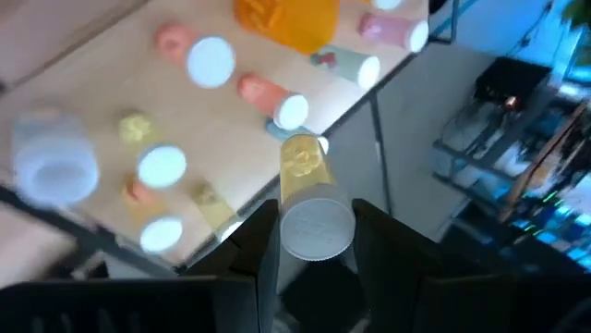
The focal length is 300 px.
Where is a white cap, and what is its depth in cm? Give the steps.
Position in the image: (210, 56)
Endpoints: (211, 36), (211, 88)
Size in pixels = 88 − 36 = 52 px
True size ≈ 2.6 cm
Depth = focal length × true size ÷ size in pixels = 300 × 2.6 ÷ 52 = 15.0 cm
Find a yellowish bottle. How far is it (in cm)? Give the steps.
Position in the image: (317, 212)
Endpoints: (282, 198), (347, 197)
Size in pixels = √((347 − 282)² + (198 − 197)²) = 65 px
True size ≈ 2.1 cm
Depth = focal length × true size ÷ size in pixels = 300 × 2.1 ÷ 65 = 9.7 cm
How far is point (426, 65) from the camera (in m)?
2.344
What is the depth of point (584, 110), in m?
3.032
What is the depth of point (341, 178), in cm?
231.5
